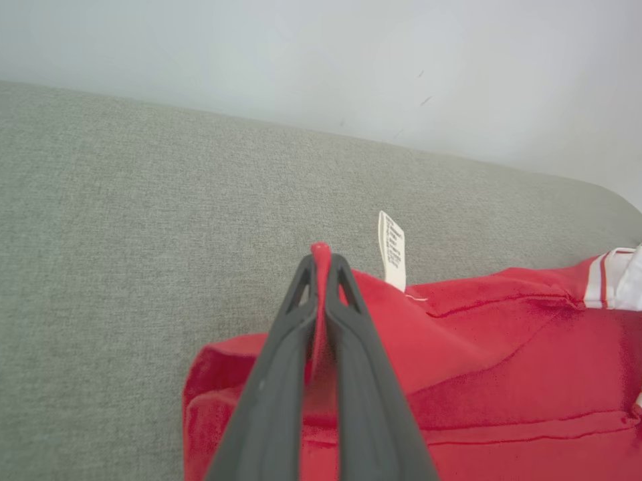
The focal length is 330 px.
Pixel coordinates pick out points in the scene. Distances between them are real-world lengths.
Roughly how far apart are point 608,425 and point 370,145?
11.39 inches

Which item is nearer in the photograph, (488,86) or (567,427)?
(567,427)

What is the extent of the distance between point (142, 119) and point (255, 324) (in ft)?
0.613

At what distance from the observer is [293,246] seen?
204 millimetres

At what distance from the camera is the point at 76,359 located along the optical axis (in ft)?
0.435

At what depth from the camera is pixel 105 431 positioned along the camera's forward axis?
0.123 metres

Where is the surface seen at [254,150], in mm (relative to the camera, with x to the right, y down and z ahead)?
(-54, -72, 258)

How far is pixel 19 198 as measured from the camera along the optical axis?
16.7 cm

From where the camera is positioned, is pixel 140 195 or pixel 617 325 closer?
pixel 140 195

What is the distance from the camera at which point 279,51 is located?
15.46 inches

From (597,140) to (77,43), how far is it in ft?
2.974

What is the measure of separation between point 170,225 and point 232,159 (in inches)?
3.07

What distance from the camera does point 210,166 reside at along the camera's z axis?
0.751ft

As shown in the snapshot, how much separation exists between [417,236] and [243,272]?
137 millimetres

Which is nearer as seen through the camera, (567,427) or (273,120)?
(567,427)

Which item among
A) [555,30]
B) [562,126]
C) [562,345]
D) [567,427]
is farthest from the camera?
[562,126]

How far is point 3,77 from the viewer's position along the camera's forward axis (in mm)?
339

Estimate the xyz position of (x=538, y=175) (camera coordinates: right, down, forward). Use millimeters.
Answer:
(315, -95, 468)

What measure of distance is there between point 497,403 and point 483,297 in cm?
6.1

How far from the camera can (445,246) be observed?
0.836 ft

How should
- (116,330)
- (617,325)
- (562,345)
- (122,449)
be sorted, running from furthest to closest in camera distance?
(617,325)
(562,345)
(116,330)
(122,449)

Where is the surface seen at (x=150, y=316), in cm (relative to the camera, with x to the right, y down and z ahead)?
(-8.1, 3.6, 15.2)

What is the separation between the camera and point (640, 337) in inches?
10.20
